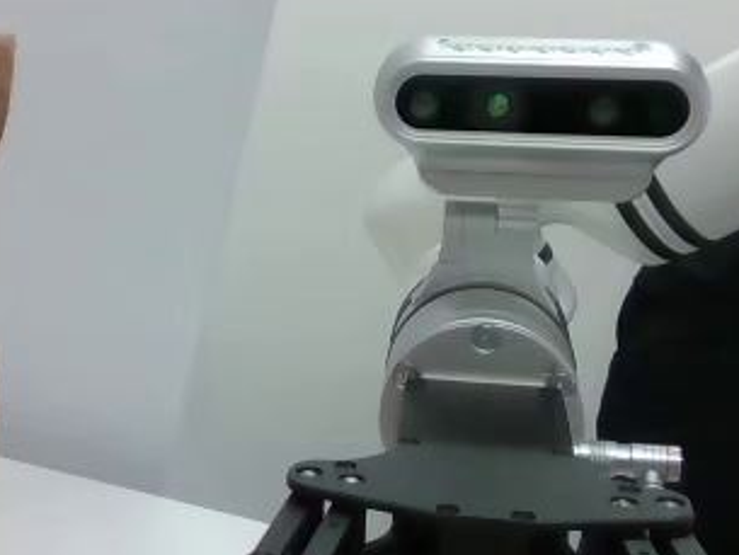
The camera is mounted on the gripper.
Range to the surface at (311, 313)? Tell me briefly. 1905 millimeters from the camera.
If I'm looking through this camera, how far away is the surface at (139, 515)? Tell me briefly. 850 millimeters from the camera.
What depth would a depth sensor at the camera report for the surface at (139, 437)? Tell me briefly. 936 millimeters or so.
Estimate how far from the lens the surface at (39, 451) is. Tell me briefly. Approximately 913 millimeters.
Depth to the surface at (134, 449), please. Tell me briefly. The camera is 937 millimeters from the surface at (134, 449).
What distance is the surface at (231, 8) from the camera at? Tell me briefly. 891 millimeters or so.
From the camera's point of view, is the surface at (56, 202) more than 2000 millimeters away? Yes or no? no
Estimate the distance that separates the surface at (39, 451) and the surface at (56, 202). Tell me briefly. I get 161 millimeters.
